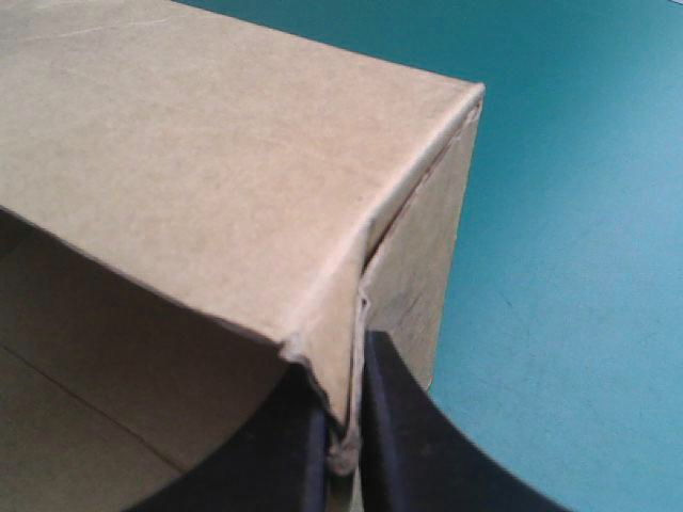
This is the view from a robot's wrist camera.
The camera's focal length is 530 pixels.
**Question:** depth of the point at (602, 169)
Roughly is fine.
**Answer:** Approx. 36 cm.

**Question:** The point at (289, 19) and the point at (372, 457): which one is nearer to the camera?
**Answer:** The point at (372, 457).

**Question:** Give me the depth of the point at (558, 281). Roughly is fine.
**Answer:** Approx. 31 cm.

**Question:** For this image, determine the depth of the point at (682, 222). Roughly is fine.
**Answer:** Approx. 33 cm.

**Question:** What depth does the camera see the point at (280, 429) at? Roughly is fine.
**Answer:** Approx. 8 cm.

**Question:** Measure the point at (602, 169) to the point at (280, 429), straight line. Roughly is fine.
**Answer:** Approx. 35 cm.

